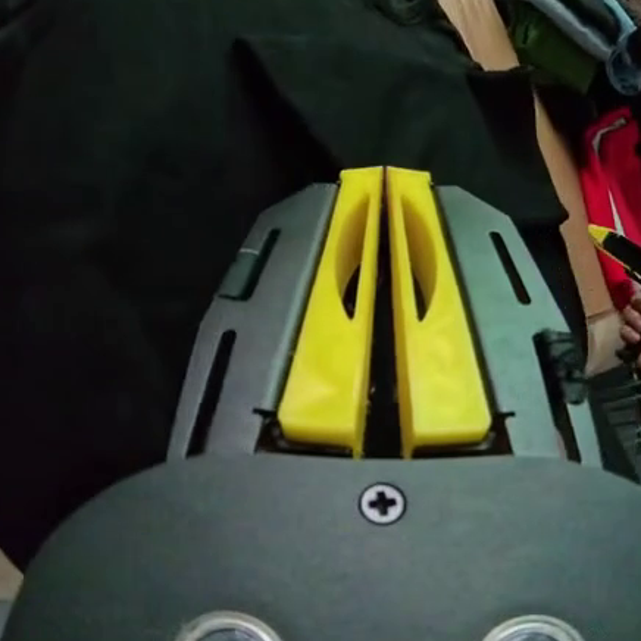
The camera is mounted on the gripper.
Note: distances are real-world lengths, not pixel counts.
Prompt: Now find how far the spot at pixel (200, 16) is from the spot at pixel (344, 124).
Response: 6.4 inches

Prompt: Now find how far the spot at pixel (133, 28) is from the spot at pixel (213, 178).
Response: 4.9 inches

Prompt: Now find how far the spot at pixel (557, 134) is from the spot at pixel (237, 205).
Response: 50.8 inches

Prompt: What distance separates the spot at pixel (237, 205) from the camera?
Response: 10.7 inches

